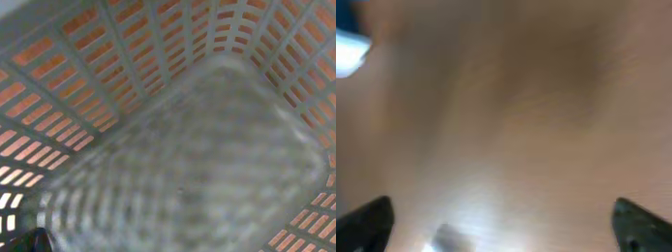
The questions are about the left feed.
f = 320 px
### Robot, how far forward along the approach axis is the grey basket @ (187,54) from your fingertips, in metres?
Approximately 0.310 metres.

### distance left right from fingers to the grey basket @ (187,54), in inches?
Maybe 1.0 inches to the left.

